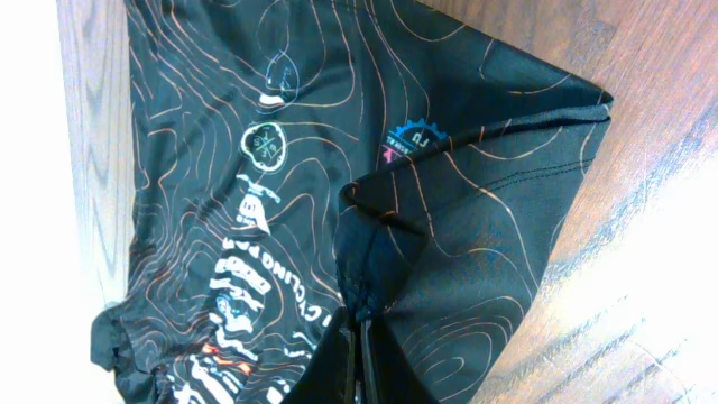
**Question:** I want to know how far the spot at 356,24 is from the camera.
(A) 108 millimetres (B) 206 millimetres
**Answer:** B

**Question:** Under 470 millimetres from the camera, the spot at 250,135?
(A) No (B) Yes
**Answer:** B

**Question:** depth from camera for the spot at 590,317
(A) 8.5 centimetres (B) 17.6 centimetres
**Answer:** B

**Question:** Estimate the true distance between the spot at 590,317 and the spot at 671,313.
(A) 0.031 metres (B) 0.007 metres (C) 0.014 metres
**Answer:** A

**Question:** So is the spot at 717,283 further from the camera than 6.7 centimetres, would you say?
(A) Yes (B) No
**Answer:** A

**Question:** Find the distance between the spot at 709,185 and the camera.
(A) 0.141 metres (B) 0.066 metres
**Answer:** A

